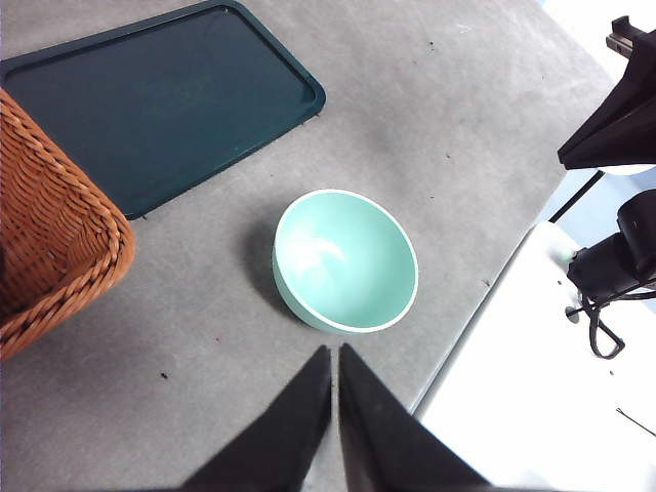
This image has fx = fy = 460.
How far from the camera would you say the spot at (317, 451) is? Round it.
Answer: It's about 9 cm away.
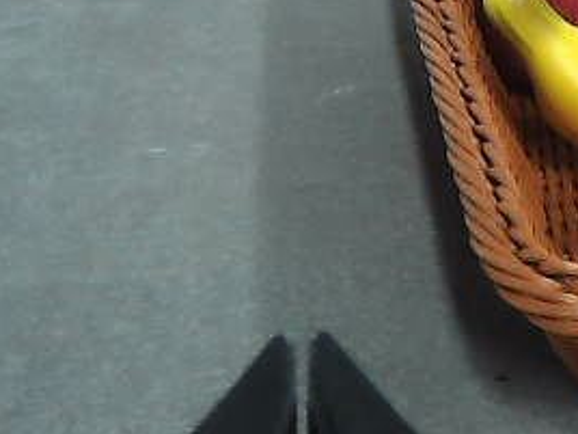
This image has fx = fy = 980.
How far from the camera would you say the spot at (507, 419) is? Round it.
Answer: It's about 26 cm away.
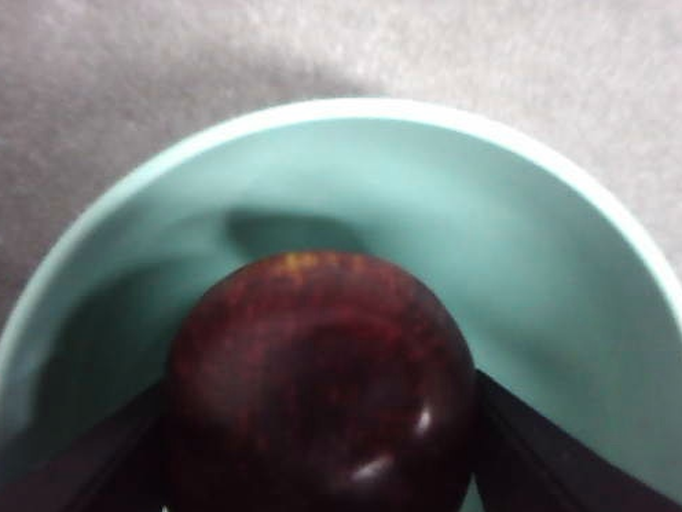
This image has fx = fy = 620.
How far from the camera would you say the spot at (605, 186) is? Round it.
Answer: It's about 16 cm away.
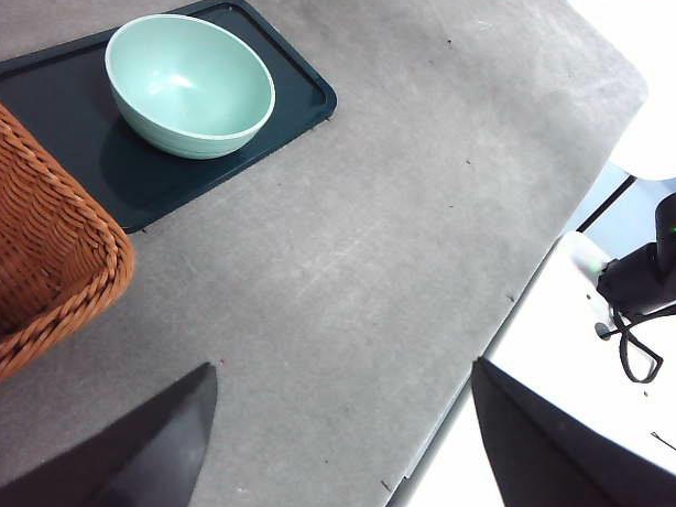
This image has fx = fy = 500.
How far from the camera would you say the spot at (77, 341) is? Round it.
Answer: It's about 31 cm away.
